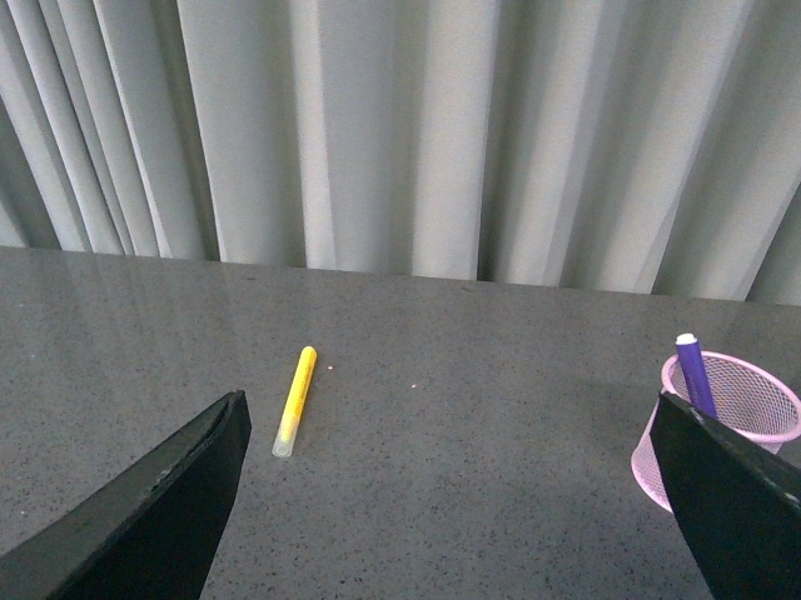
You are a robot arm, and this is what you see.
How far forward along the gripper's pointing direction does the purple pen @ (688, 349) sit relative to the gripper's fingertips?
22.1 centimetres
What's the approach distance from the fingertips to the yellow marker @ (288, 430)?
23.4 centimetres
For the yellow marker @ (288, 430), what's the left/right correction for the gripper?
left 10.2 centimetres
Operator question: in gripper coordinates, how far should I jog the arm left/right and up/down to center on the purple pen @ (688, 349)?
right 20.3 centimetres / down 13.9 centimetres
